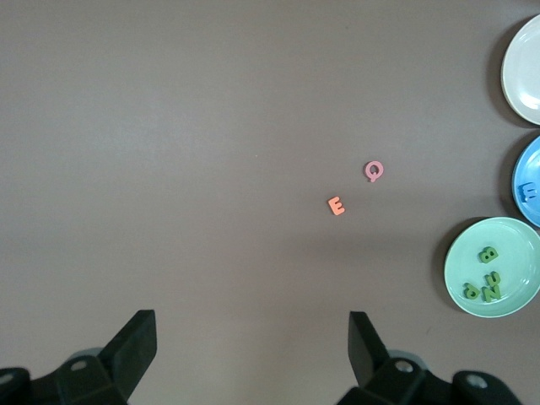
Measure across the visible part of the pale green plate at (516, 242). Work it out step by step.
Physical span: about 19.6 cm
Opposite edges: (492, 218), (492, 316)
Apparent span = 316 - 218 = 98 px
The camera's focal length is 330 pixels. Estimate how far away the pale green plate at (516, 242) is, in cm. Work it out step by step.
Distance = focal length * physical span / apparent span = 330 * 19.6 / 98 = 66.0 cm
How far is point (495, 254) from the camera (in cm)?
63.2
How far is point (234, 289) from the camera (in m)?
0.634
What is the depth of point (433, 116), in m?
0.602
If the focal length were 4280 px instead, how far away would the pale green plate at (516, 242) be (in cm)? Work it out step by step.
Distance = focal length * physical span / apparent span = 4280 * 19.6 / 98 = 856.0 cm
